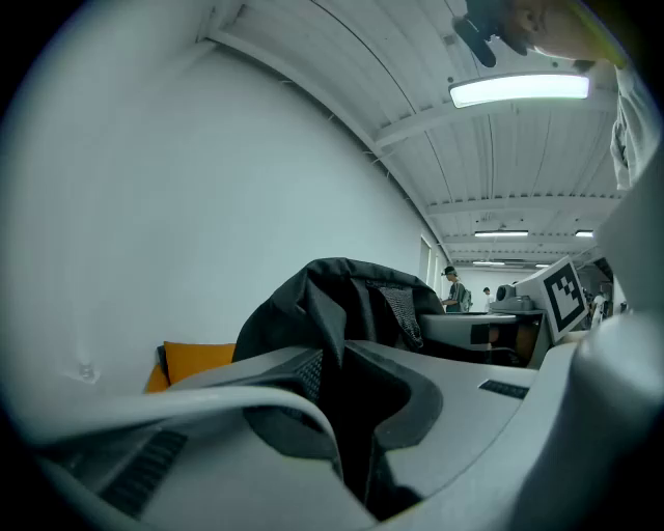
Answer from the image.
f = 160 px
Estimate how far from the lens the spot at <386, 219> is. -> The spot at <386, 219> has a depth from the camera of 6.4 ft.
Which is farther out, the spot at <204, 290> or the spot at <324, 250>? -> Of the spot at <204, 290> and the spot at <324, 250>, the more remote from the camera is the spot at <324, 250>.
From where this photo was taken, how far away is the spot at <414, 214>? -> By my estimate, the spot at <414, 214> is 8.9 ft from the camera.
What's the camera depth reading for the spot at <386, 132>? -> The range from the camera to the spot at <386, 132> is 4.4 ft.
